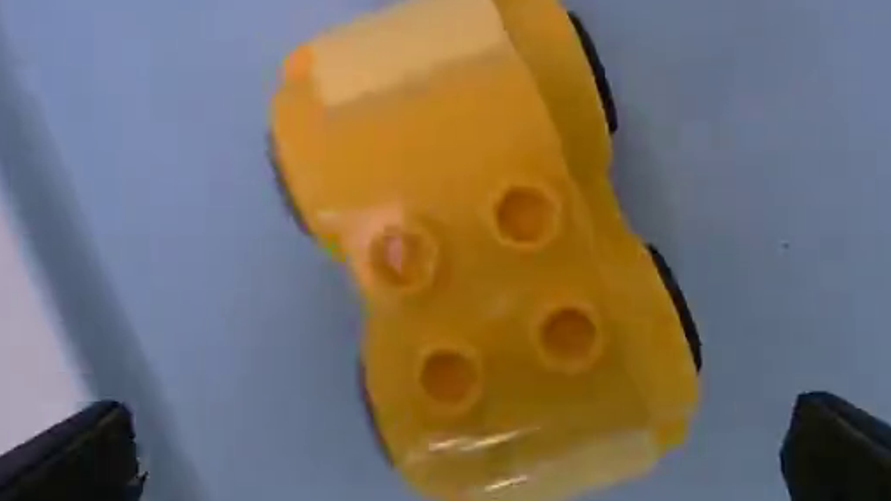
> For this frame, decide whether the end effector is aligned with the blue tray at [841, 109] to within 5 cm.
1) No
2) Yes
1)
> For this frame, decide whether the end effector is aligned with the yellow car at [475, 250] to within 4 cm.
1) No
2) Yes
2)
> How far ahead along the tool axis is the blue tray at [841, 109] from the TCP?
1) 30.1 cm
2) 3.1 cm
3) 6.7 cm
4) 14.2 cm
3)
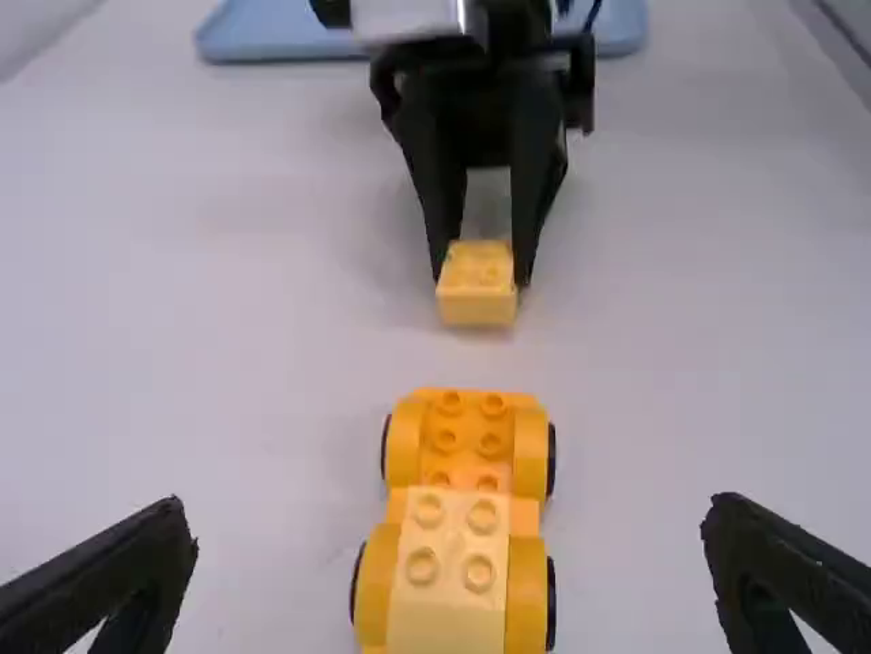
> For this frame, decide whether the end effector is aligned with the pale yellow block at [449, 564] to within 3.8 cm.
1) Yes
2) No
2)
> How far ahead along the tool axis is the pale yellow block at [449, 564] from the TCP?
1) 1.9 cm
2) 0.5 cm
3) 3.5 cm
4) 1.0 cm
3)
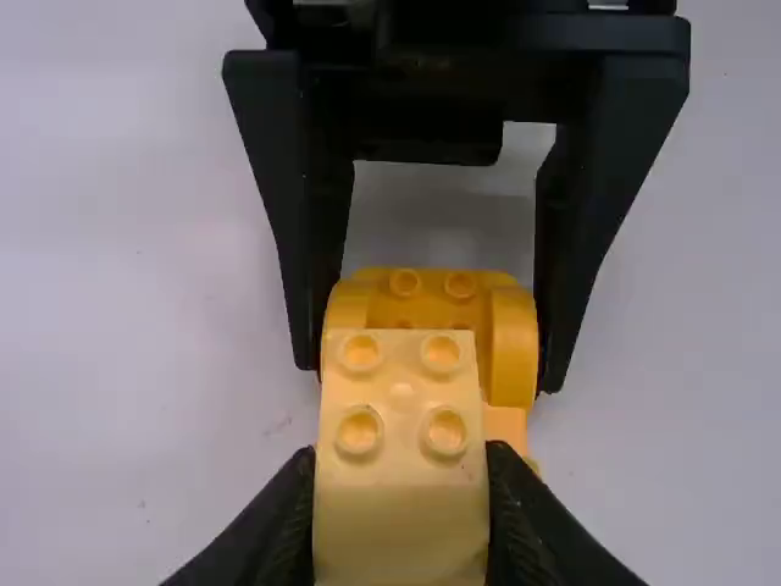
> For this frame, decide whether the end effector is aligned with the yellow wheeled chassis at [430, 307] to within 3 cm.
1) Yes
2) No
1)
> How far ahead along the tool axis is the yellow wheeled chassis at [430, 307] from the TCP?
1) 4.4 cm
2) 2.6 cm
1)
